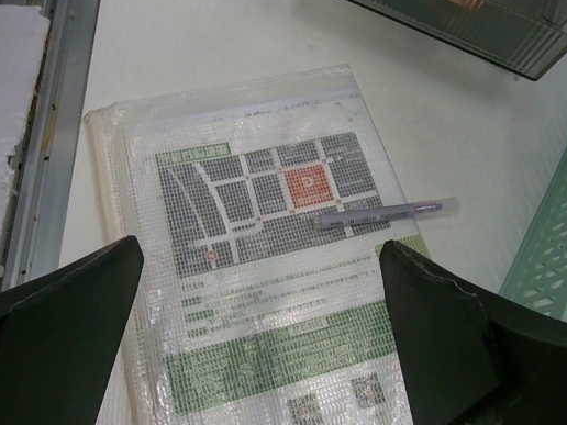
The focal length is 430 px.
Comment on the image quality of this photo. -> The image is somewhat soft and grainy, so the small printed text is hard to read.
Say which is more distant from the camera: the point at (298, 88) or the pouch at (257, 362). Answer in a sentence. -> I think the point at (298, 88).
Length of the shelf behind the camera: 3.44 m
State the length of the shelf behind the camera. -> 3.44 m
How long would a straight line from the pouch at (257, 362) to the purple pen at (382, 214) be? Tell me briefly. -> About 0.145m.
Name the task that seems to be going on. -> Picking up a pen
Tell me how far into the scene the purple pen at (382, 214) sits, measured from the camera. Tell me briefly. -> Looks like 0.338m.
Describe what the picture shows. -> A pen lies across a clear, textured plastic pouch with a printed map on a white table, with dark gripper fingers in the foreground and parts of baskets at the edges.
